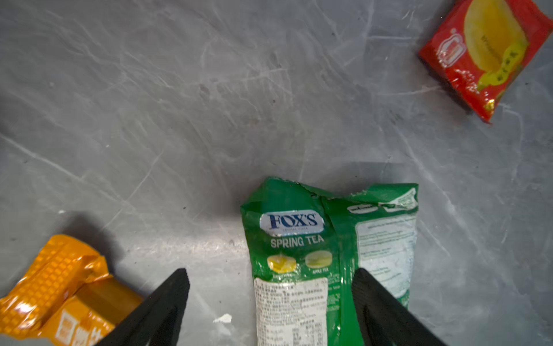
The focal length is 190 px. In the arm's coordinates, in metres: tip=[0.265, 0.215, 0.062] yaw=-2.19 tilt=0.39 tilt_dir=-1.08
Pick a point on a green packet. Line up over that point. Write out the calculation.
Green packet: pixel (315, 234)
Going straight down, the gripper lands at: (266, 259)
Offset right in the picture ~ 0.032 m
Offset up in the picture ~ 0.010 m
Picture right, in the arm's axes = (cos(yaw), sin(yaw)) = (cos(-2.19), sin(-2.19)) = (-0.580, -0.814)
Picture up, in the arm's axes = (-sin(yaw), cos(yaw)) = (0.814, -0.580)
Move = offset right * picture right + offset up * picture up = 0.032 * (-0.580, -0.814) + 0.010 * (0.814, -0.580) = (-0.010, -0.032) m
Target = tip + move = (0.265, 0.215) + (-0.010, -0.032) = (0.255, 0.183) m
Distance to move = sqrt((-0.010)**2 + (-0.032)**2) = 0.034 m
Lined up already (within 0.02 m)? 0.034 >= 0.02, so no
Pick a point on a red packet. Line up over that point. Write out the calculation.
Red packet: pixel (488, 39)
Going straight down, the gripper lands at: (266, 259)
Offset right in the picture ~ 0.173 m
Offset up in the picture ~ 0.135 m
Picture right, in the arm's axes = (cos(yaw), sin(yaw)) = (cos(-2.19), sin(-2.19)) = (-0.580, -0.814)
Picture up, in the arm's axes = (-sin(yaw), cos(yaw)) = (0.814, -0.580)
Move = offset right * picture right + offset up * picture up = 0.173 * (-0.580, -0.814) + 0.135 * (0.814, -0.580) = (0.010, -0.219) m
Target = tip + move = (0.265, 0.215) + (0.010, -0.219) = (0.275, -0.004) m
Distance to move = sqrt(0.010**2 + (-0.219)**2) = 0.219 m
Lined up already (within 0.02 m)? 0.219 >= 0.02, so no
